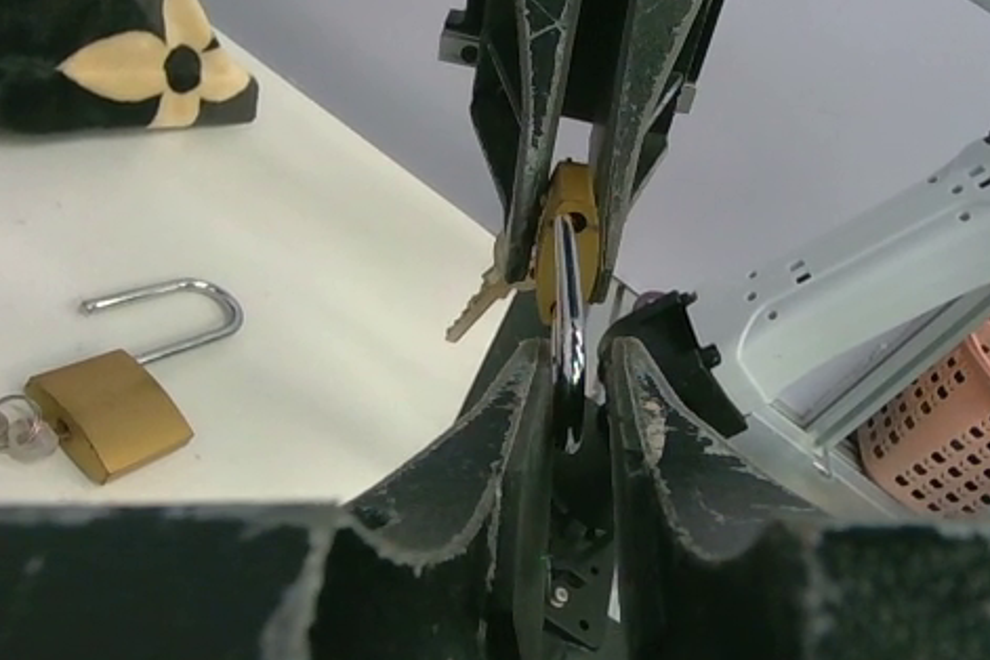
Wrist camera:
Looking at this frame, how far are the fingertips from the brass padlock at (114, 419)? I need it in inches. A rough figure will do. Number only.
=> 12
